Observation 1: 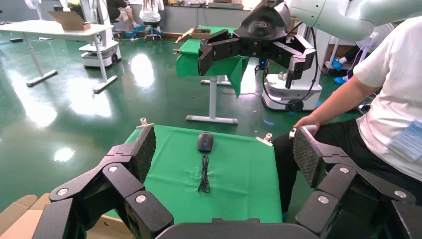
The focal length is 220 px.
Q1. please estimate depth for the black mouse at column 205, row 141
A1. 0.83 m

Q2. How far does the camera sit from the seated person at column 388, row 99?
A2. 0.56 m

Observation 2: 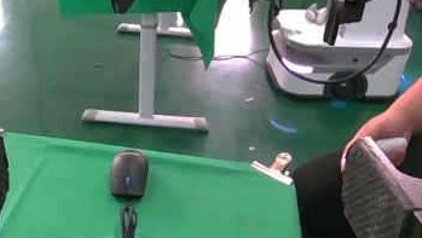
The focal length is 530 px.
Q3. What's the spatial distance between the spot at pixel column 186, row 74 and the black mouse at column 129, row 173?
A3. 1.72 m

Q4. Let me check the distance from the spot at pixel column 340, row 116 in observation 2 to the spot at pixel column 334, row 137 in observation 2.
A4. 0.19 m

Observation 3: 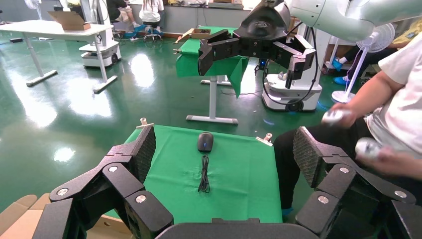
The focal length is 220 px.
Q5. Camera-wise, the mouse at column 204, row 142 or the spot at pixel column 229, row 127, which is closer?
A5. The mouse at column 204, row 142

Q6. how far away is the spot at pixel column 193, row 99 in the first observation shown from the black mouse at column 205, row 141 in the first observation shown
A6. 1.81 m

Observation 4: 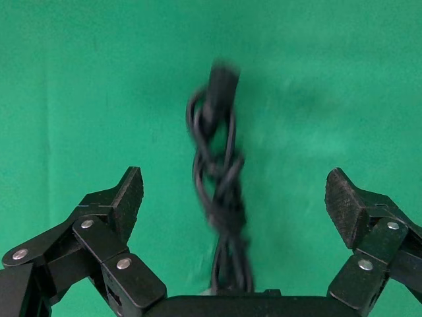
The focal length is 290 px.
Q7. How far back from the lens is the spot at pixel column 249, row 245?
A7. 0.25 m

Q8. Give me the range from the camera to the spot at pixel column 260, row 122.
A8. 0.23 m

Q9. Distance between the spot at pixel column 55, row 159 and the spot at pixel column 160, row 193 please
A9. 0.10 m

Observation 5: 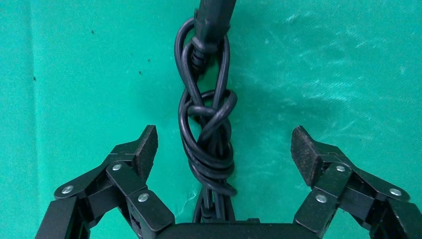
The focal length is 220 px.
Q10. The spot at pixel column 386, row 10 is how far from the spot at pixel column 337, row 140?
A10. 0.09 m

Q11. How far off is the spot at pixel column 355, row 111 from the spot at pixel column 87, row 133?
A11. 0.21 m

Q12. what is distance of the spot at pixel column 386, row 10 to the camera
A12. 0.14 m

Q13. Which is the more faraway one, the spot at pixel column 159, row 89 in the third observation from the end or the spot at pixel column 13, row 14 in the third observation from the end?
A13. The spot at pixel column 13, row 14 in the third observation from the end

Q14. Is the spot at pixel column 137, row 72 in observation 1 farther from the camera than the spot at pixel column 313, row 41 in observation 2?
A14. Yes

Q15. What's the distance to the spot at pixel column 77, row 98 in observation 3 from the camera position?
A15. 2.46 m

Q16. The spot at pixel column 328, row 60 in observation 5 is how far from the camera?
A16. 0.15 m

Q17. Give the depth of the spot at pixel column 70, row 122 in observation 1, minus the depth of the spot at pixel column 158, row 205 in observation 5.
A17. 1.99 m

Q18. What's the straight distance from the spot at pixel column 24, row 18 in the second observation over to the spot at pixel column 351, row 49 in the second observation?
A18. 1.83 m

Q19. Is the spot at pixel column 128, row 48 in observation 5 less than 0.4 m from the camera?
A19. Yes

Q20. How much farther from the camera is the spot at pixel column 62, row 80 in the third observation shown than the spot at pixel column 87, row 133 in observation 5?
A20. 2.65 m

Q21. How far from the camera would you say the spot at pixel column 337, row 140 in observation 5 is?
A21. 0.16 m

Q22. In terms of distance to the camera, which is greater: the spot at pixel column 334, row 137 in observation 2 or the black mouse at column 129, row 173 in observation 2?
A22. The spot at pixel column 334, row 137 in observation 2

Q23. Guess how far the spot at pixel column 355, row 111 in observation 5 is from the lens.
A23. 0.15 m

